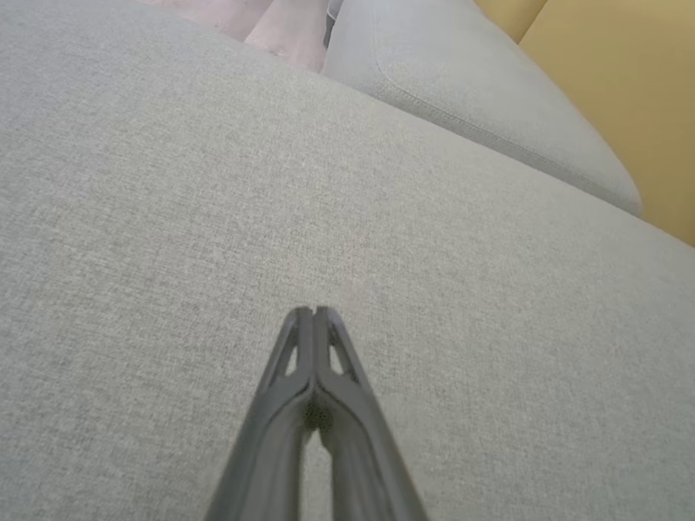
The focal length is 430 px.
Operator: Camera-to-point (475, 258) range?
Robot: 275 mm
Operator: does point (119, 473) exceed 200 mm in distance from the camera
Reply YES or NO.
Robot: NO
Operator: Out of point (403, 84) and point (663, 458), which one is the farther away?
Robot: point (403, 84)
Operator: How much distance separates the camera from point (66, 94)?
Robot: 229 mm
